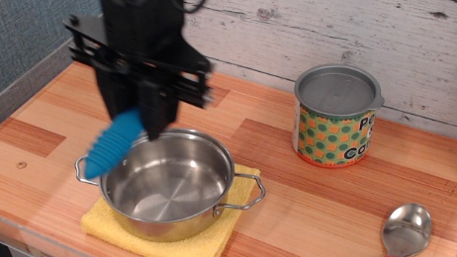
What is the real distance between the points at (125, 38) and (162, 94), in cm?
3.9
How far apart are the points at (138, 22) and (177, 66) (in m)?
0.03
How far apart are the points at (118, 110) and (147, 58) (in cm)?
5.8
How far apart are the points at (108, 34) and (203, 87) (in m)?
0.06
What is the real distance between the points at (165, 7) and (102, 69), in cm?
5.6
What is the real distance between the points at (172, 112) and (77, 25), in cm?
8.0
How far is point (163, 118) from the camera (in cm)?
37.5
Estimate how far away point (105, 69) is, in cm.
36.9
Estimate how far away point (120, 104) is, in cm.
39.3
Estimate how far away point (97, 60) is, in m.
0.37
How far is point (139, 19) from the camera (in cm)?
33.0
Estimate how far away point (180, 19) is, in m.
0.37
